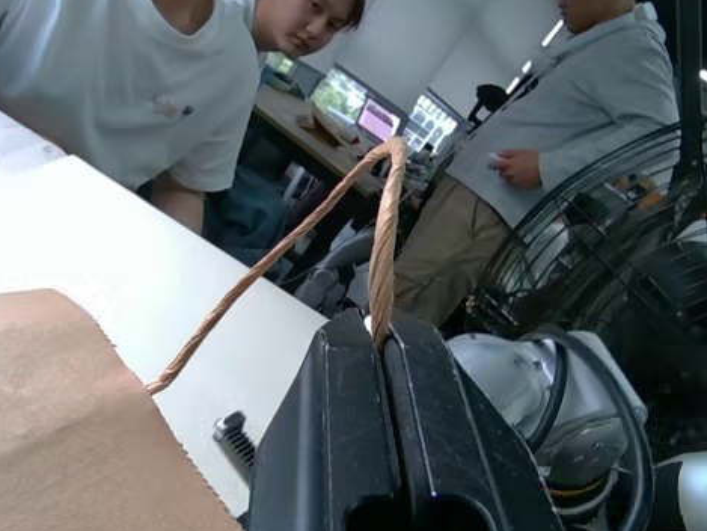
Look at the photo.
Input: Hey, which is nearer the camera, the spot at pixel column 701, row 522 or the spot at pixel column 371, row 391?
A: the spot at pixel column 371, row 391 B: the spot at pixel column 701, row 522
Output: A
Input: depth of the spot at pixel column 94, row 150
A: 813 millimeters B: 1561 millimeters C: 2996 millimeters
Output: A
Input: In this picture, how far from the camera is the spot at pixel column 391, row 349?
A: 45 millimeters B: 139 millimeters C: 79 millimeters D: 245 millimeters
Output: C
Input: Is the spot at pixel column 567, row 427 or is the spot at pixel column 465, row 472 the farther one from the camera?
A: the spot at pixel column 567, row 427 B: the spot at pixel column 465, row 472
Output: A
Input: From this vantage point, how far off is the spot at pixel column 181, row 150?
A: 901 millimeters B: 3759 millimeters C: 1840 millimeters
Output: A
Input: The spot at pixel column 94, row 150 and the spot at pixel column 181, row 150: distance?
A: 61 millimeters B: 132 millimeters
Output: B
